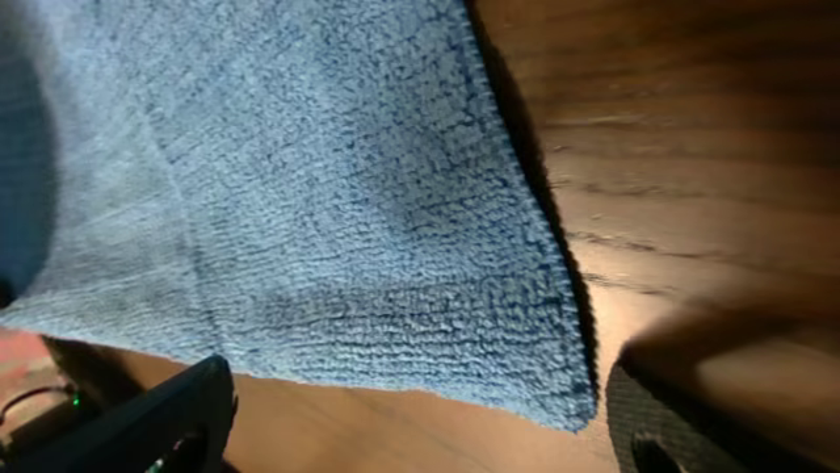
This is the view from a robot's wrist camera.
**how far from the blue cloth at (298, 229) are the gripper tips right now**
That's about 6.3 centimeters.

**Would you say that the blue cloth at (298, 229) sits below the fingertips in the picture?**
No.

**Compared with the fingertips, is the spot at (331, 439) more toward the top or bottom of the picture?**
The spot at (331, 439) is nearer the bottom of the picture than the fingertips.

